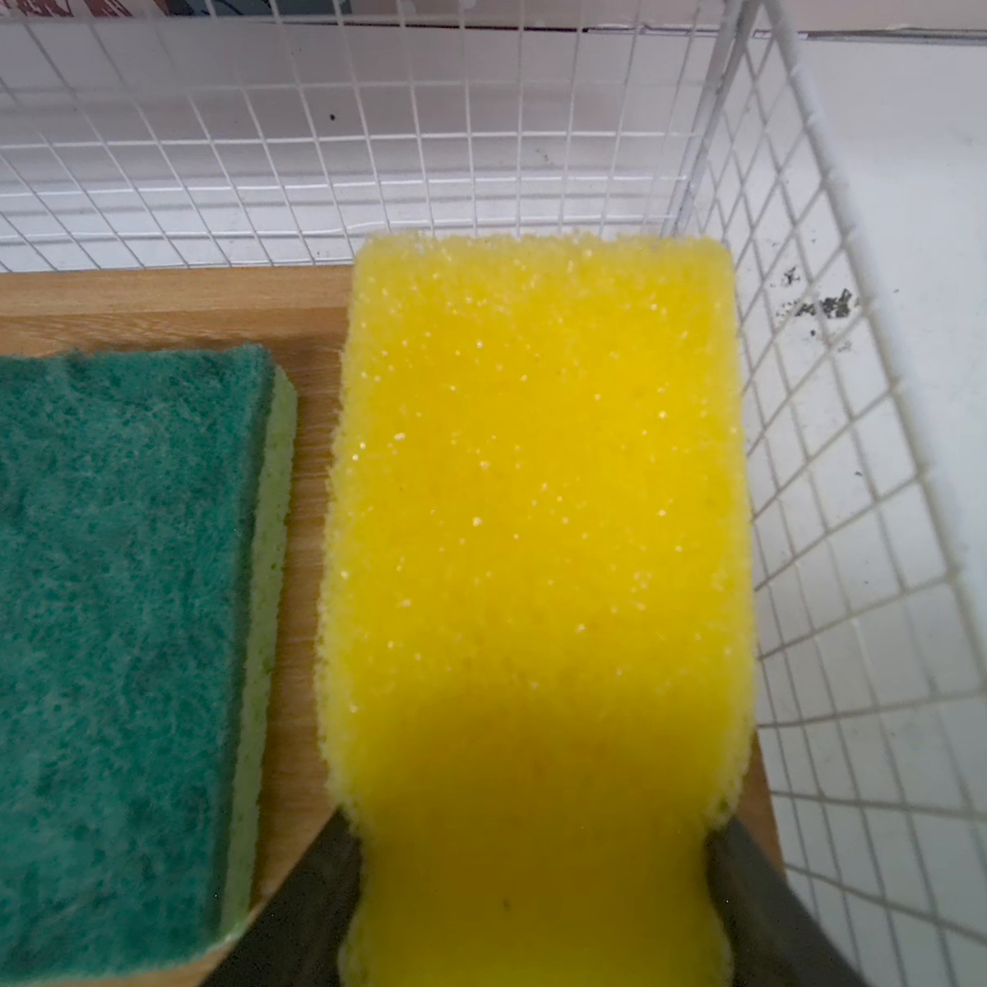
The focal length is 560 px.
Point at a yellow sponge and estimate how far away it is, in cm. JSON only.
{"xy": [534, 635], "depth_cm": 8.1}
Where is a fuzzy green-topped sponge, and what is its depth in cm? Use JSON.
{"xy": [35, 831], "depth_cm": 9.5}
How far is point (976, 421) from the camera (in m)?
0.176
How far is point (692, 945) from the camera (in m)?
0.075
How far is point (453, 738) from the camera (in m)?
0.079
